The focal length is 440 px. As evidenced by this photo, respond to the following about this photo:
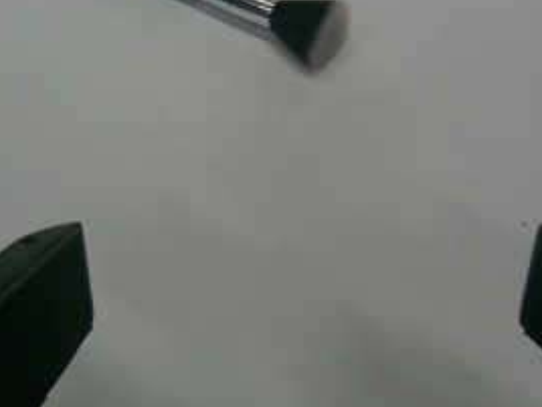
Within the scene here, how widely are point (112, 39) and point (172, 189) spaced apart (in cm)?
9.2

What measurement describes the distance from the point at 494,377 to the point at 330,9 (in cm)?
14.8

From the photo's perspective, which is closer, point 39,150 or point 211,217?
point 211,217

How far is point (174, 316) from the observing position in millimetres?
150

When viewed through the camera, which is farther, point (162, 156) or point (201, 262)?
point (162, 156)

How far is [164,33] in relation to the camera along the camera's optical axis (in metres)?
0.211

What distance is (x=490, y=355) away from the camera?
0.447 ft

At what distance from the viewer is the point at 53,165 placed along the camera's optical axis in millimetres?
183

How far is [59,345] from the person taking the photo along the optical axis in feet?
0.255

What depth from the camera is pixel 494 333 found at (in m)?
0.139

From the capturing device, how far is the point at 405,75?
0.187 meters

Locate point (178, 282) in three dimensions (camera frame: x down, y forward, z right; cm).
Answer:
(2.8, 15.5, -3.3)

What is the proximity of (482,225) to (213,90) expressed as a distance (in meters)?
0.120

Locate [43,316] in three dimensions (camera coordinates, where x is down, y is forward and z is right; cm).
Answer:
(1.9, 7.3, -3.9)

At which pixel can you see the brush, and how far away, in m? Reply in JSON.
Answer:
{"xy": [259, 5], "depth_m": 0.198}

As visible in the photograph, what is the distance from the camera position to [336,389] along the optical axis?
0.445 feet

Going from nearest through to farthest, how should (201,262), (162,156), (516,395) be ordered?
(516,395) < (201,262) < (162,156)

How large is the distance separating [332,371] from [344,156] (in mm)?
79
